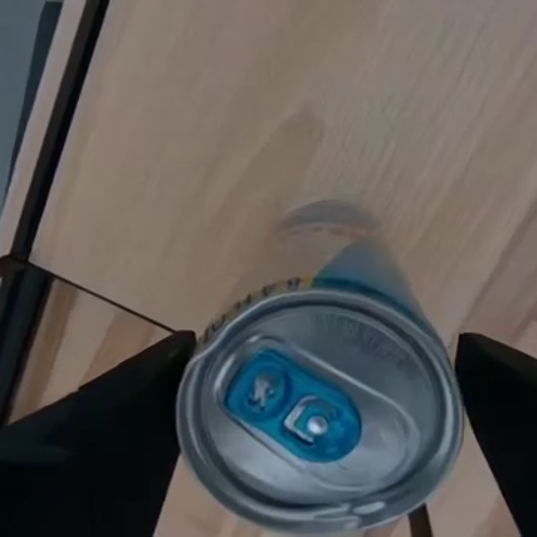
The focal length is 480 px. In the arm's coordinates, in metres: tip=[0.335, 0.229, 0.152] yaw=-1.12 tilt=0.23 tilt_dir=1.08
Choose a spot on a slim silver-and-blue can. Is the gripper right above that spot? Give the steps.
Slim silver-and-blue can: pixel (315, 410)
Going straight down, the gripper lands at: (332, 357)
Offset right in the picture ≈ -0.002 m
Offset up in the picture ≈ -0.002 m
Picture right, in the arm's axes = (cos(yaw), sin(yaw)) = (cos(-1.12), sin(-1.12)) = (0.436, -0.900)
Picture up, in the arm's axes = (-sin(yaw), cos(yaw)) = (0.900, 0.436)
Move = offset right × picture right + offset up × picture up = -0.002 × (0.436, -0.900) + (-0.002) × (0.900, 0.436) = (-0.003, 0.001) m
New position = tip + move = (0.335, 0.229) + (-0.003, 0.001) = (0.332, 0.230) m
Distance to move = √((-0.003)² + 0.001²) = 0.003 m
Lined up (within 0.02 m)? 0.003 < 0.02, so yes
